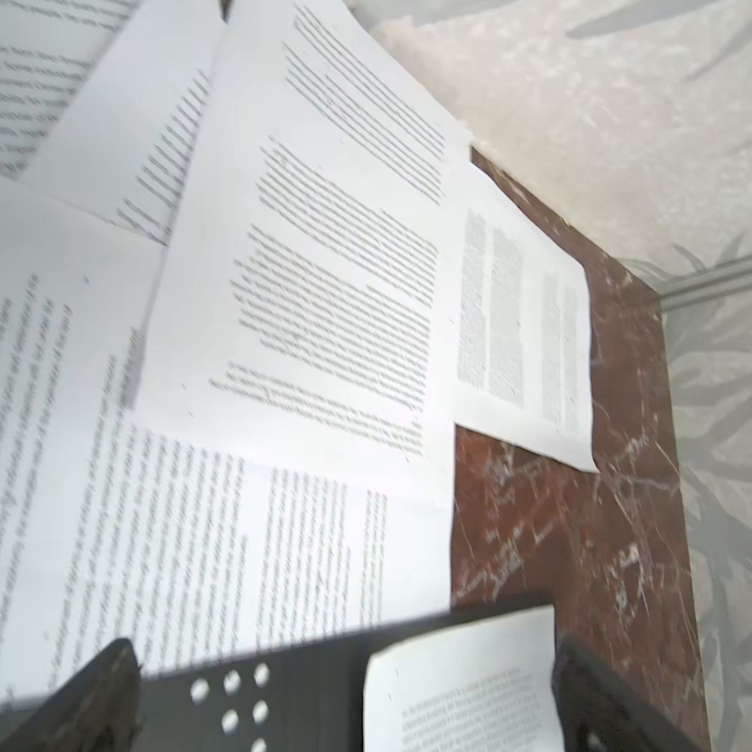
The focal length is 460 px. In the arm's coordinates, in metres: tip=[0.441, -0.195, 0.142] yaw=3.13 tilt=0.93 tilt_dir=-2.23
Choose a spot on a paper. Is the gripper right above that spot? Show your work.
Paper: at (299, 362)
Going straight down, the gripper lands at: (150, 592)
Offset right in the image ≈ 0.067 m
Offset up in the image ≈ 0.104 m
Image right, in the arm's axes = (cos(yaw), sin(yaw)) = (cos(3.13), sin(3.13)) = (-1.000, 0.012)
Image up, in the arm's axes = (-sin(yaw), cos(yaw)) = (-0.012, -1.000)
Move = offset right × image right + offset up × image up = 0.067 × (-1.000, 0.012) + 0.104 × (-0.012, -1.000) = (-0.068, -0.103) m
Target = tip + move = (0.441, -0.195) + (-0.068, -0.103) = (0.373, -0.298) m
Length of the move = √((-0.068)² + (-0.103)²) = 0.123 m
Lined up (within 0.02 m)? 0.123 ≥ 0.02, so no
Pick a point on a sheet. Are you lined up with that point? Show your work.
Sheet: at (8, 527)
Going straight down, the gripper lands at: (150, 592)
Offset right in the image ≈ -0.051 m
Offset up in the image ≈ 0.024 m
Image right, in the arm's axes = (cos(yaw), sin(yaw)) = (cos(3.13), sin(3.13)) = (-1.000, 0.012)
Image up, in the arm's axes = (-sin(yaw), cos(yaw)) = (-0.012, -1.000)
Move = offset right × image right + offset up × image up = -0.051 × (-1.000, 0.012) + 0.024 × (-0.012, -1.000) = (0.051, -0.025) m
Target = tip + move = (0.441, -0.195) + (0.051, -0.025) = (0.492, -0.220) m
Length of the move = √(0.051² + (-0.025)²) = 0.057 m
Lined up (within 0.02 m)? 0.057 ≥ 0.02, so no
